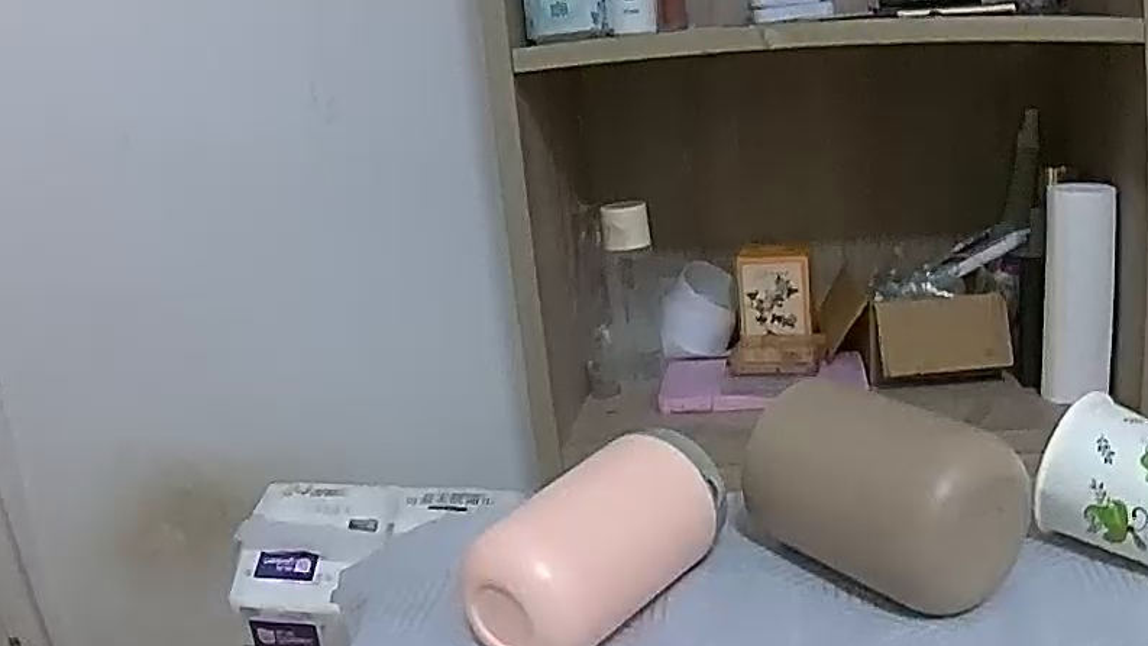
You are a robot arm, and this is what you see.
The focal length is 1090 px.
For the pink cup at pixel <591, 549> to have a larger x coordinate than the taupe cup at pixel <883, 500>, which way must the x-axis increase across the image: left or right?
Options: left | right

left

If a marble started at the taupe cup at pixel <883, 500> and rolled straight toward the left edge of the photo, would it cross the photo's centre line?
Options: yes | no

yes

